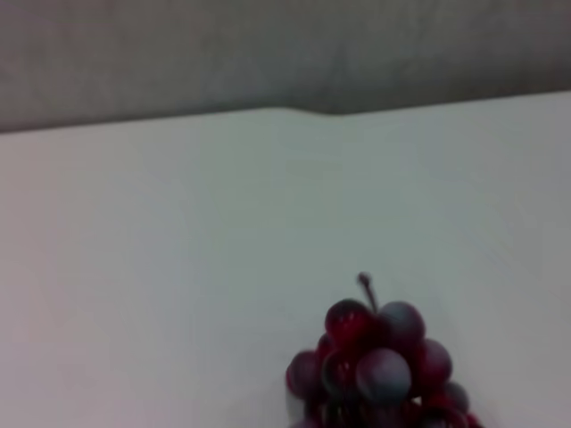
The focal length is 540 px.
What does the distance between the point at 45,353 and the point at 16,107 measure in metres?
0.223

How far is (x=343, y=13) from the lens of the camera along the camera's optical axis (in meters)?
0.416

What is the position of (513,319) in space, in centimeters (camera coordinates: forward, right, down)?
(31.3, 13.3, 5.9)

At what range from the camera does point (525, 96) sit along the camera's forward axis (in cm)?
46.9

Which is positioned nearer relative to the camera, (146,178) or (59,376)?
(59,376)

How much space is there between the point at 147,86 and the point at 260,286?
20.4 centimetres

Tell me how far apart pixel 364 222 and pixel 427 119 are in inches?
5.22

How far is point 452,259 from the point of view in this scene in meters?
0.344

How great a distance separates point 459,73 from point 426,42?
4.8 cm

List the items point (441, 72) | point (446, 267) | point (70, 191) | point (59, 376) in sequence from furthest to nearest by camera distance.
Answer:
point (441, 72)
point (70, 191)
point (446, 267)
point (59, 376)

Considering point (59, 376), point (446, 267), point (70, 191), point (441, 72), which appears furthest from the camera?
point (441, 72)

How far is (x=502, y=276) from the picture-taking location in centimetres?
33.4

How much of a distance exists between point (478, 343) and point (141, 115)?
314mm

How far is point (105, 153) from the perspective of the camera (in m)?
0.425

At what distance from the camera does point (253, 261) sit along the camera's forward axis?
34.5 cm

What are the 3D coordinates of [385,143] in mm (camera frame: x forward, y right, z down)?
(428, 84, -58)

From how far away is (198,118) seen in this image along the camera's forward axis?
17.96 inches

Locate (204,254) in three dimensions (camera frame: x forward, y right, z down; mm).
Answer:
(350, -48, 25)

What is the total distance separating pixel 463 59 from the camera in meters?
0.460

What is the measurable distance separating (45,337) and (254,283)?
12.3cm

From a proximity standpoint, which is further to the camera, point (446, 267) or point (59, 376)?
point (446, 267)

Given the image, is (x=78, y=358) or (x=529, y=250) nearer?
(x=78, y=358)

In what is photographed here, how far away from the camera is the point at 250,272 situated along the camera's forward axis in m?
0.340
